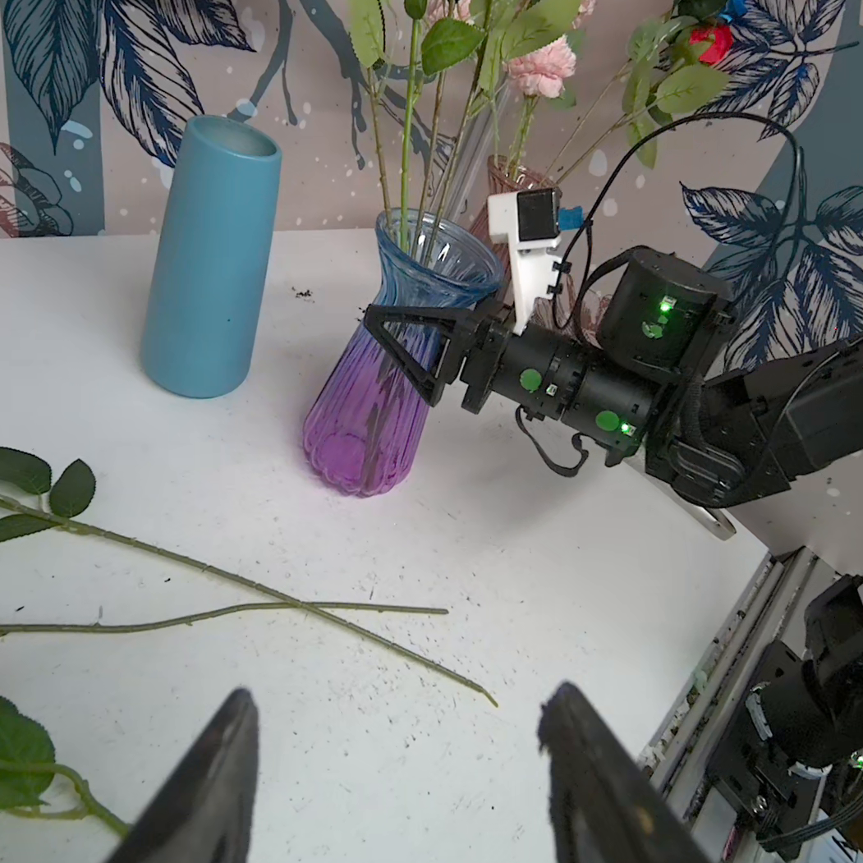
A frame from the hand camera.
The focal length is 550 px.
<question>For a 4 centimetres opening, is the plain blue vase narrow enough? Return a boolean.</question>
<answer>false</answer>
